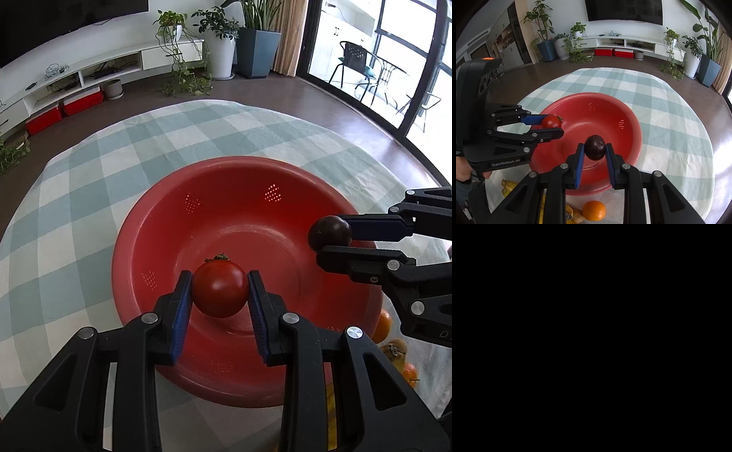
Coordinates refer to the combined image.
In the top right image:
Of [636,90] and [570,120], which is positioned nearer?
[570,120]

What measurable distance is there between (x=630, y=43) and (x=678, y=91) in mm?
1177

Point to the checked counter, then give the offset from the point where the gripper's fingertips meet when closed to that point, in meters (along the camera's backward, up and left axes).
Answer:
(672, 120), offset (-0.086, 0.033, -0.194)

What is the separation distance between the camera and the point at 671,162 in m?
0.157

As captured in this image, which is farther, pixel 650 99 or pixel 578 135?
pixel 650 99

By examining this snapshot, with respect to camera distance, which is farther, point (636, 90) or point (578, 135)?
point (636, 90)

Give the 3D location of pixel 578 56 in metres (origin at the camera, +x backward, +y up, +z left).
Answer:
(-1.708, 1.181, 0.289)

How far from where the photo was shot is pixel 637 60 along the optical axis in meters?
1.510

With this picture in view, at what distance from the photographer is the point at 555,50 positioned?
1.916 meters

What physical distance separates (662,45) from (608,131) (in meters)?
1.715

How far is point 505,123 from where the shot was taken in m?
0.121

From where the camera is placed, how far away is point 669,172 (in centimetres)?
14.6

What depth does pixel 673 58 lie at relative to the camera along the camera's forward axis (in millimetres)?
1089

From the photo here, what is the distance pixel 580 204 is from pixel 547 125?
0.145m

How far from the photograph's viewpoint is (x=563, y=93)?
0.325m

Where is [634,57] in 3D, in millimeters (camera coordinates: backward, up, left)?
(-1608, 1140, -737)

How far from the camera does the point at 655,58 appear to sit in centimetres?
158.0

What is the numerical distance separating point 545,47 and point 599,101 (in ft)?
7.865

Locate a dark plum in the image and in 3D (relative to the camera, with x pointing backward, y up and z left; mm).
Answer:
(594, 147), at (-109, -30, -1)
